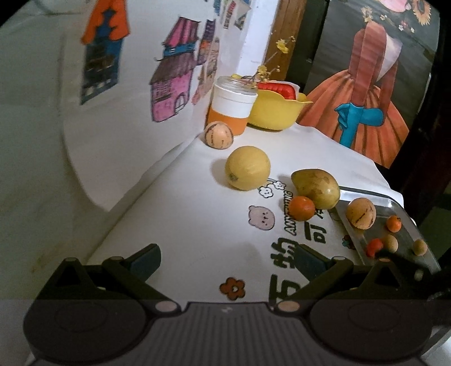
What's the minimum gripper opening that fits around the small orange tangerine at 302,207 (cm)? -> 3.3 cm.
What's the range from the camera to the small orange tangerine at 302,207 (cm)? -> 23.3 cm.
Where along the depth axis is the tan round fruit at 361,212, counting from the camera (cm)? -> 24.4 cm.
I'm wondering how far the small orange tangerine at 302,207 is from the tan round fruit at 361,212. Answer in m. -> 0.097 m.
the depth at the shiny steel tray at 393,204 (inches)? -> 12.6 in.
